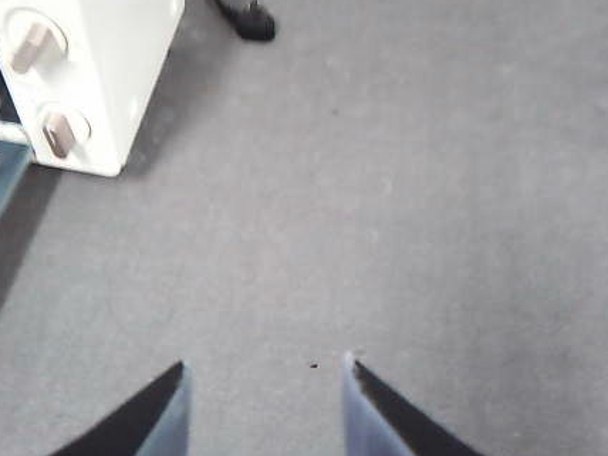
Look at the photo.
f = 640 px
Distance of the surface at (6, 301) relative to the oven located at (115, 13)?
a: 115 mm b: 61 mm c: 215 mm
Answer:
c
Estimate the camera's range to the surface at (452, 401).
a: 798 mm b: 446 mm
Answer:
b
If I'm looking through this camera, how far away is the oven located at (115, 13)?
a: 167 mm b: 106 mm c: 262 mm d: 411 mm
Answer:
d
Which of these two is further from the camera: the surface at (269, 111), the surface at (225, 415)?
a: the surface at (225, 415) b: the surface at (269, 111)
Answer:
b
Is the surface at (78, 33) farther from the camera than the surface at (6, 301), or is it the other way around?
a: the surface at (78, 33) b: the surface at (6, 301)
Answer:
b
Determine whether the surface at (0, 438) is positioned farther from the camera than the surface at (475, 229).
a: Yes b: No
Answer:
b
